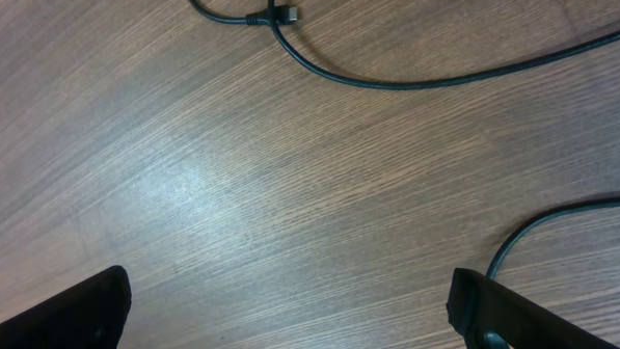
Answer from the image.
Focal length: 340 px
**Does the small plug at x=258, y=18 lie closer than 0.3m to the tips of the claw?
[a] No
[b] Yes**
b

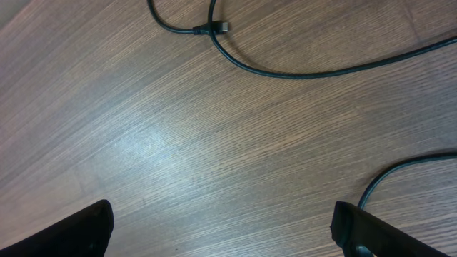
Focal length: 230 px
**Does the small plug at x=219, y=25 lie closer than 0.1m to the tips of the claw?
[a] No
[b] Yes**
a

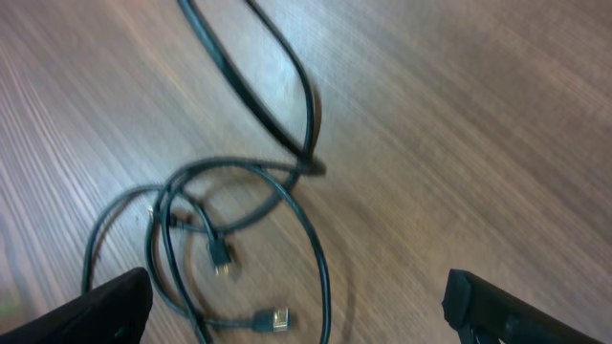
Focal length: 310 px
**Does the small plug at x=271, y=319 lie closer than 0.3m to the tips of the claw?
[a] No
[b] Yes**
b

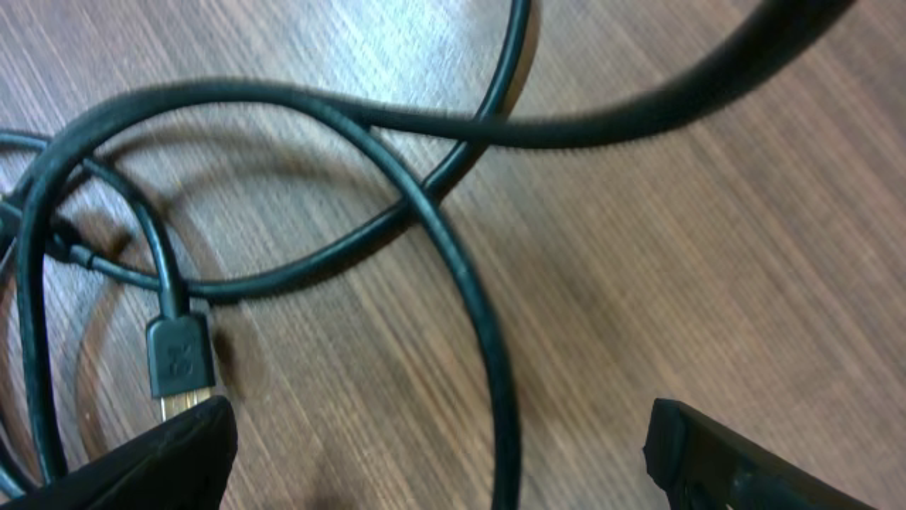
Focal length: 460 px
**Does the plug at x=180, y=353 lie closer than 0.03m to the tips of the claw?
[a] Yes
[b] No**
b

